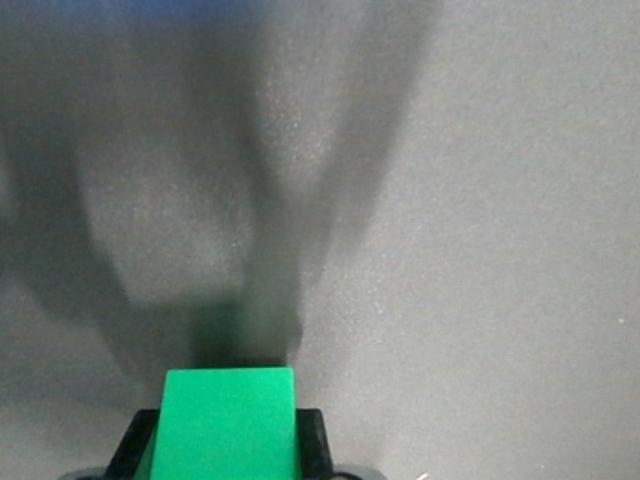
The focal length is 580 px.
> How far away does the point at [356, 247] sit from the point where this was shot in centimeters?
14.6 cm
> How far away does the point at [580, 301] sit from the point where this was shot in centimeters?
16.8 cm
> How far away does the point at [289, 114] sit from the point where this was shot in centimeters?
12.2 cm
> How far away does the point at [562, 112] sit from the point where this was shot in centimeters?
13.2 cm
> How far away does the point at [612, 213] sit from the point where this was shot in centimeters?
15.1 cm
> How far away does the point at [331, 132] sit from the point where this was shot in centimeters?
12.7 cm
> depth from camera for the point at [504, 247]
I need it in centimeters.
15.3 cm
